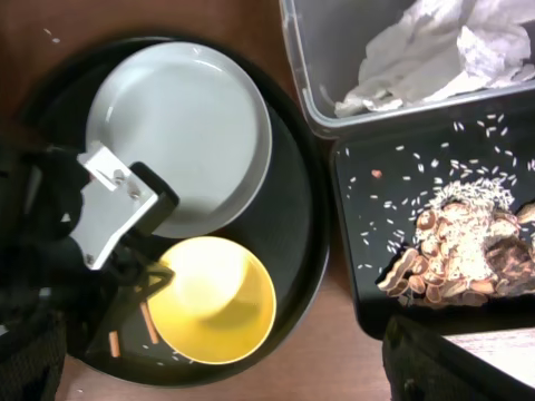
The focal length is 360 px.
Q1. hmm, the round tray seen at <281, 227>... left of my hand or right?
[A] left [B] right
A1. [B] right

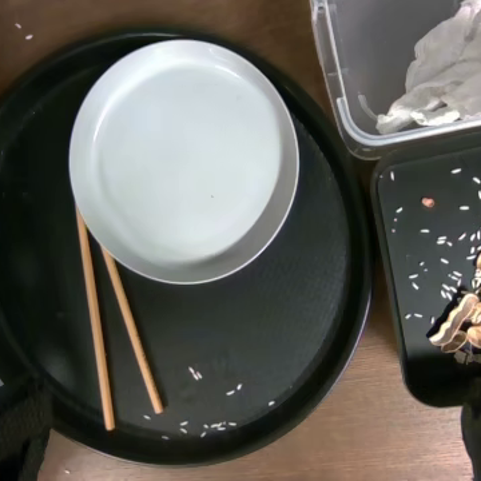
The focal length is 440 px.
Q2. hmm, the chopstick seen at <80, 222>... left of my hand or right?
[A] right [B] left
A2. [B] left

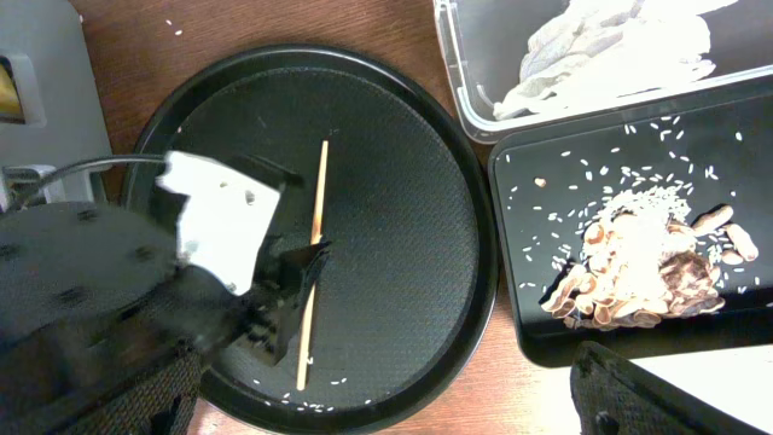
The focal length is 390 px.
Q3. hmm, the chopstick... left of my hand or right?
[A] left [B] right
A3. [A] left

